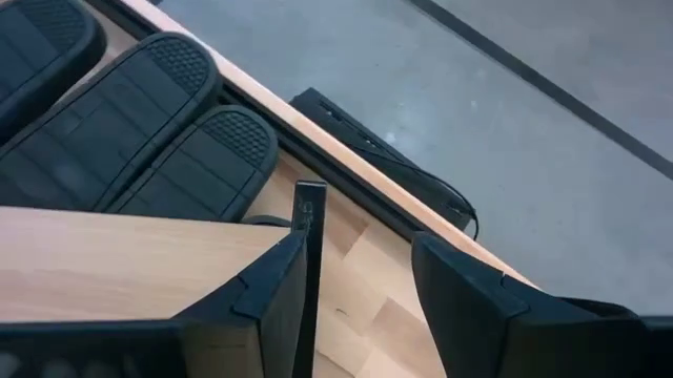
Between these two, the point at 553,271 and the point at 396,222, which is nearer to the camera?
the point at 396,222

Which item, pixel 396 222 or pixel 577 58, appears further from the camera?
pixel 577 58

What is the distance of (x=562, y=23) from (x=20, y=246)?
1.989m

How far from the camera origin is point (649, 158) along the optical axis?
141.3 centimetres

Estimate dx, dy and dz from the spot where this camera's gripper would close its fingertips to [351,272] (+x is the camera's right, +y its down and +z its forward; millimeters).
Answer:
(6, 62, 212)

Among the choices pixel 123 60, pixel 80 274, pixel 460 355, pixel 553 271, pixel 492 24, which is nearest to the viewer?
pixel 460 355

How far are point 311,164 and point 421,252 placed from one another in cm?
24.4

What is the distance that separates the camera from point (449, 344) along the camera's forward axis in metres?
0.080

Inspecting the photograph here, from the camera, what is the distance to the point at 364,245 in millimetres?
328

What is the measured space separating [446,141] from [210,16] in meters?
1.050

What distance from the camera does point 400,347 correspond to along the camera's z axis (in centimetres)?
30.9

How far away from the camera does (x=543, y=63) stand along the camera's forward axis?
147.5 cm

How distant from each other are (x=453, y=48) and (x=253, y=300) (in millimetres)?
1586

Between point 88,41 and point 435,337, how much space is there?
334mm

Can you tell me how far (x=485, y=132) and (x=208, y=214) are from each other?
1312 millimetres

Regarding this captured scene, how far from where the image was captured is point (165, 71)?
0.271 metres

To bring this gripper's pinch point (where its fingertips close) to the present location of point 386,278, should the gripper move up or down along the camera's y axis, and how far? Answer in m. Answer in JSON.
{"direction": "down", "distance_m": 0.069}

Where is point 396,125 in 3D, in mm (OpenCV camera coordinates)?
(240, -235, 1305)

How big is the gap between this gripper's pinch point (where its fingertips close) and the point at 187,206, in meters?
0.192

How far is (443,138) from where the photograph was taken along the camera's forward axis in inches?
51.81

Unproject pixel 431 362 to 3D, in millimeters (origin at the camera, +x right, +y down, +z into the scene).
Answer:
(89, 161, 308)

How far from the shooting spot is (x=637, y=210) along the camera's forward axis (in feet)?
4.407

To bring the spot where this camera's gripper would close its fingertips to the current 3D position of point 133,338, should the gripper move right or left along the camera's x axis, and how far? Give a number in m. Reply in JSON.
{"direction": "left", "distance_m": 0.031}

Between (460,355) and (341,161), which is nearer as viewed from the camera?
(460,355)

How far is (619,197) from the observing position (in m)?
1.346

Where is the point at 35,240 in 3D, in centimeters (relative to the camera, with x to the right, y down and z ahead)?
(-20.8, 3.8, 23.4)

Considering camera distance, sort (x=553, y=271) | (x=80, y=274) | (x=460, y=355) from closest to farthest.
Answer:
1. (x=460, y=355)
2. (x=80, y=274)
3. (x=553, y=271)
